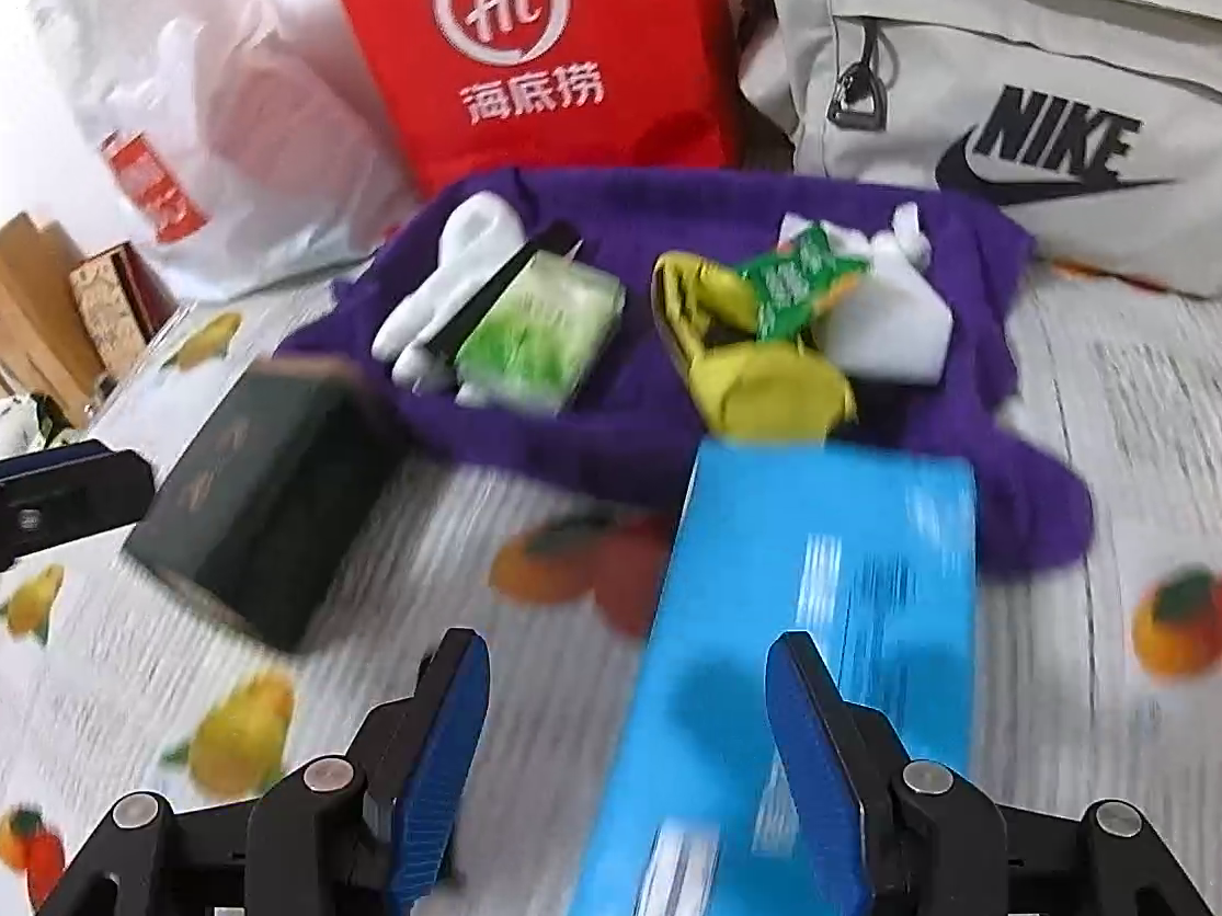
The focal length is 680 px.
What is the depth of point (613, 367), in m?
0.32
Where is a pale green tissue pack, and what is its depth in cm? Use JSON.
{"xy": [544, 333], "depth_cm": 30.2}
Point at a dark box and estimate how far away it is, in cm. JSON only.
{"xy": [251, 526], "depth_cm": 23.1}
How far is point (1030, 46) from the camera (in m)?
0.25
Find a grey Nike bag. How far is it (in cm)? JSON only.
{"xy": [1121, 116], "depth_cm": 24.1}
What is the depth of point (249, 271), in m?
0.44
